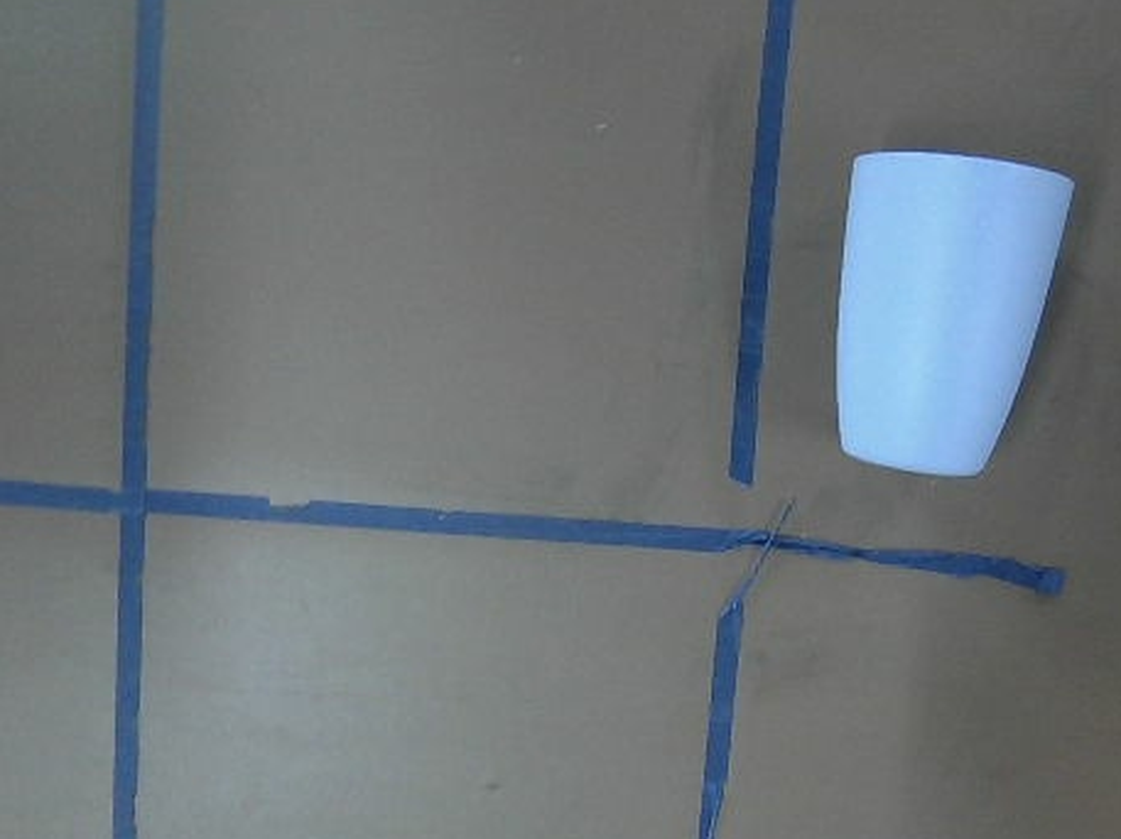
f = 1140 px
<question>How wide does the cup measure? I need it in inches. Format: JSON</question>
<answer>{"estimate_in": 2.8}</answer>
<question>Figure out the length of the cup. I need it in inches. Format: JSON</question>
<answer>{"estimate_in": 4.3}</answer>
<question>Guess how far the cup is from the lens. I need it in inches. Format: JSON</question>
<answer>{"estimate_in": 15.6}</answer>
